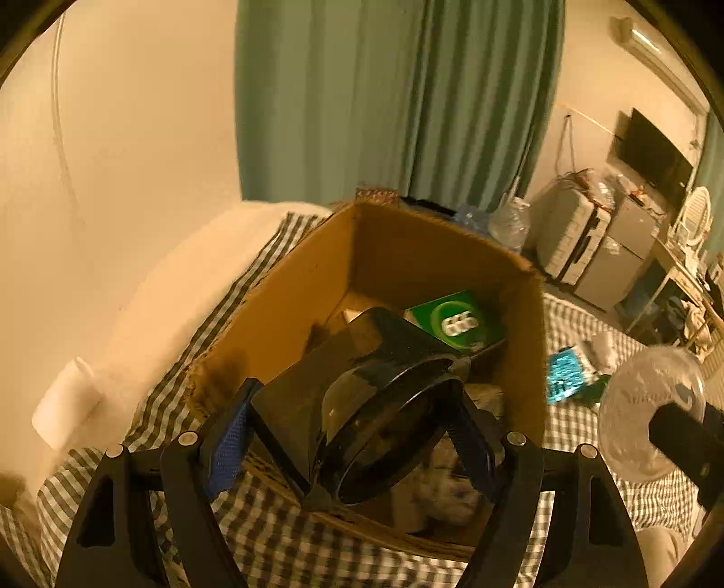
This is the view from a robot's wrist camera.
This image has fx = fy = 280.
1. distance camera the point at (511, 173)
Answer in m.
1.457m
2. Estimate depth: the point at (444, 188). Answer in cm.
175.9cm
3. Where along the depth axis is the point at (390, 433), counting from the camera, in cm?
9.8cm
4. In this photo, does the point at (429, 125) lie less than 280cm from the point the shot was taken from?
yes
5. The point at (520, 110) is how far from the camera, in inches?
45.5in
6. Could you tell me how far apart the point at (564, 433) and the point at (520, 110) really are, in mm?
1835mm
